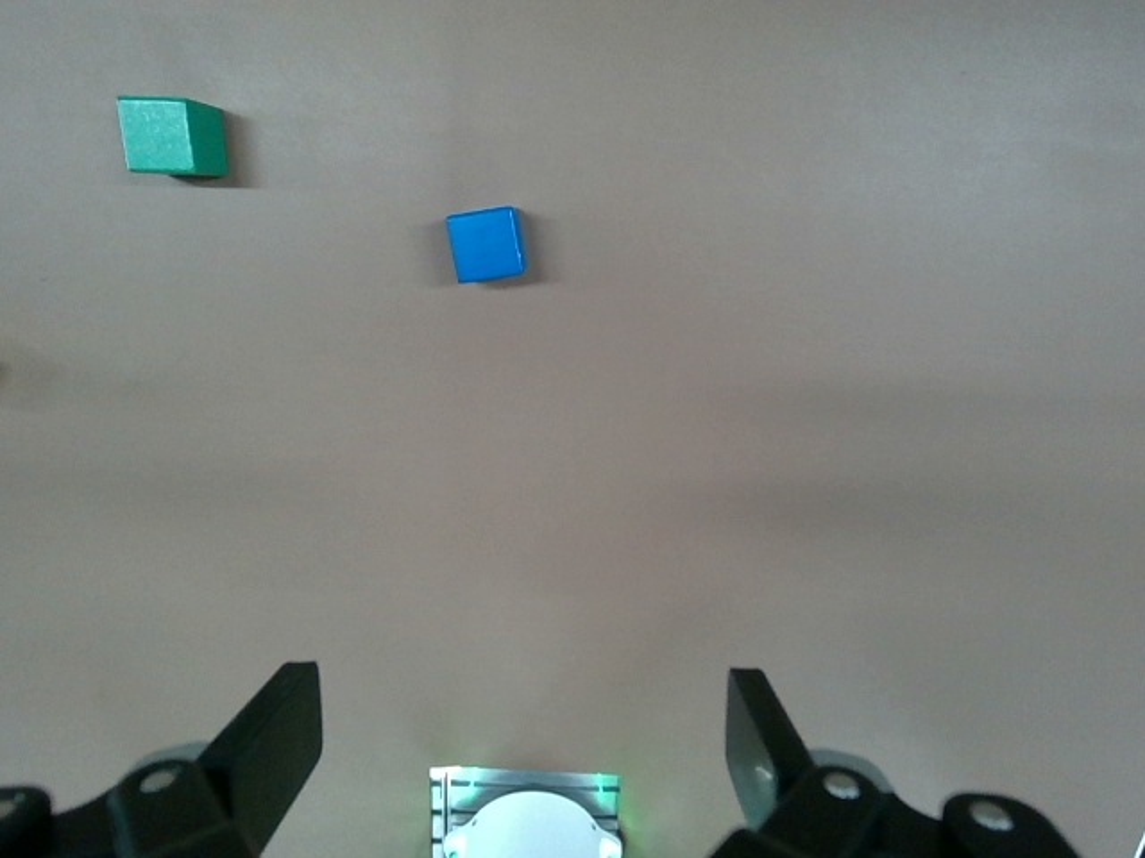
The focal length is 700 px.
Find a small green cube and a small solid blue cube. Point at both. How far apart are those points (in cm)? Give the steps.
Small green cube: pixel (172, 134), depth ≈ 48.1 cm
Small solid blue cube: pixel (487, 242), depth ≈ 51.0 cm
Difference across the image ≈ 22.9 cm
Depth difference = 51.0 - 48.1 = 2.9 cm
Total distance = √(difference across the image² + depth difference²) = √(22.9² + 2.9²) = 23.1 cm
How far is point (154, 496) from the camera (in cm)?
61.6
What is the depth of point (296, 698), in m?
0.135
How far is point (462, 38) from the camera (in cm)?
51.2
